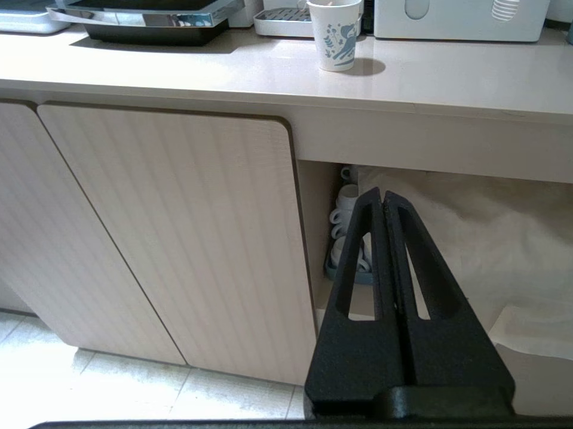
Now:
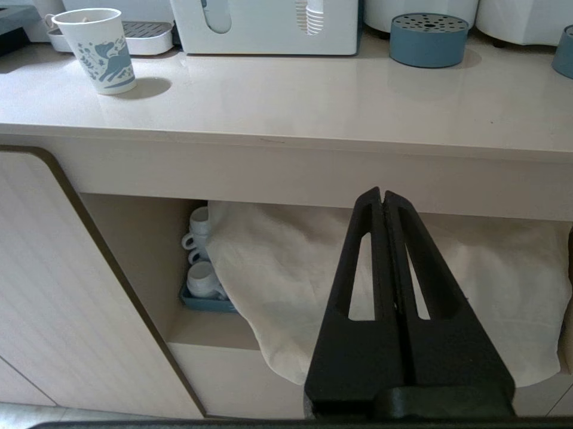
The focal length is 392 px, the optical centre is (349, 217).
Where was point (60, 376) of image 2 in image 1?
[202, 335]
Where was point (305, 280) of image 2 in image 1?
[454, 255]
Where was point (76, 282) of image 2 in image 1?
[262, 244]
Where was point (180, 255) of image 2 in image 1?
[326, 228]
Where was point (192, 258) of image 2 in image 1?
[335, 232]
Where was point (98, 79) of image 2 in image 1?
[333, 56]
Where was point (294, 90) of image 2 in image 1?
[501, 71]
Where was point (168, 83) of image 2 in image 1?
[380, 63]
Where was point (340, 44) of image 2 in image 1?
[526, 31]
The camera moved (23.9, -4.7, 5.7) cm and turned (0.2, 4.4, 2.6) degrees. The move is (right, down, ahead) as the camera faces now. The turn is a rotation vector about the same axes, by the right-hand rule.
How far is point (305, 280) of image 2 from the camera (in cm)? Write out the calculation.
In image 1: (454, 255)
Lens distortion: small
Without the rotation = (454, 255) rotated by (-0.2, -4.4, -2.6) degrees = (424, 252)
Parallax in x = 424 - 305 = 119 px
Pixels from centre = 424 - 349 = 75 px
Depth = (focal length * move right - pixels from centre * move ahead) / parallax = (392 * 23.9 - 75 * 5.7) / 119 = (9368.8 - 427.5) / 119 = 8941.3 / 119 = 75.1 cm
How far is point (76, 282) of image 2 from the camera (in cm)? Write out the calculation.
In image 1: (262, 244)
Lens distortion: small
Without the rotation = (262, 244) rotated by (-0.2, -4.4, -2.6) degrees = (231, 251)
Parallax in x = 231 - 76 = 155 px
Pixels from centre = 231 - 349 = -118 px
Depth = (focal length * move right - pixels from centre * move ahead) / parallax = (392 * 23.9 - (-118) * 5.7) / 155 = (9368.8 - (-672.6)) / 155 = 10041.4 / 155 = 64.8 cm
